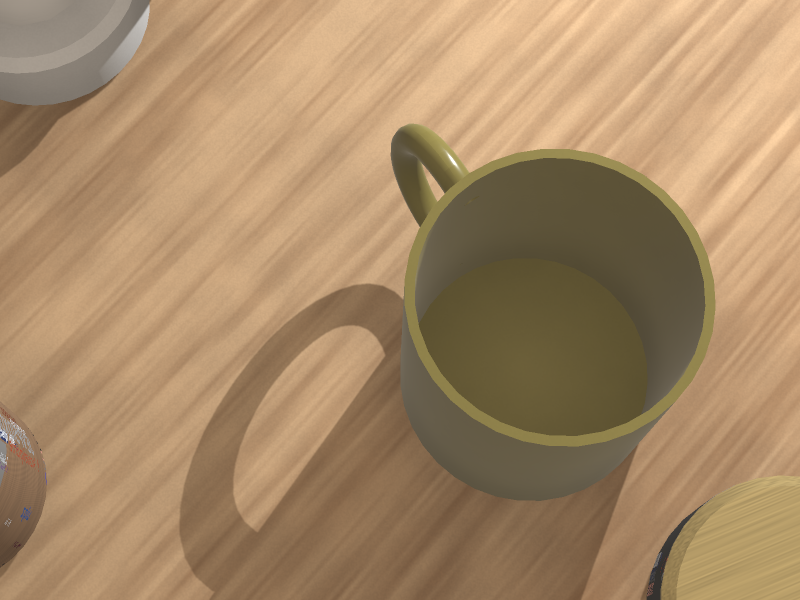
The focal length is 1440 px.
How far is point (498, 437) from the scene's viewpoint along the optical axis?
411mm

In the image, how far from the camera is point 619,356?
509 millimetres

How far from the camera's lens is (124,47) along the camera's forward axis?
1.737 feet

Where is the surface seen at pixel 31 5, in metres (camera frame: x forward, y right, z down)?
(0.498, -0.127, -0.102)

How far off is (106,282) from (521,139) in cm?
16.1

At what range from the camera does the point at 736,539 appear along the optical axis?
0.46 m

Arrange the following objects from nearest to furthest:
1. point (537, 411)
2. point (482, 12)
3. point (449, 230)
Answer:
point (449, 230) < point (537, 411) < point (482, 12)

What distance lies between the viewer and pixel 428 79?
0.54 meters

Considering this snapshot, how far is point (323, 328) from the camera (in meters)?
0.52

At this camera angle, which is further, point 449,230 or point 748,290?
point 748,290

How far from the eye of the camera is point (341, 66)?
54.5 centimetres

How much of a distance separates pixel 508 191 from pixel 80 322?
0.546 feet

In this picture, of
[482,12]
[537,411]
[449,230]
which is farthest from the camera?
[482,12]

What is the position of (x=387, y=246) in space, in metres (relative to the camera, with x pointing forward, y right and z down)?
(0.524, -0.005, -0.019)

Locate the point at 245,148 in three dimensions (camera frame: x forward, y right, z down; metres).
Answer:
(0.535, -0.057, -0.056)

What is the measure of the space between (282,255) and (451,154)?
0.10 m

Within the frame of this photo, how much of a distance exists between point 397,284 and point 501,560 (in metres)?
0.10

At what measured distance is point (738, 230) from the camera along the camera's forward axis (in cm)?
52.8

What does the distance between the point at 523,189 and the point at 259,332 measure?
11.8cm

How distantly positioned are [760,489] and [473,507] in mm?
97

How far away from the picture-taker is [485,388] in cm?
50.5

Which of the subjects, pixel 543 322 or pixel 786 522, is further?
pixel 543 322
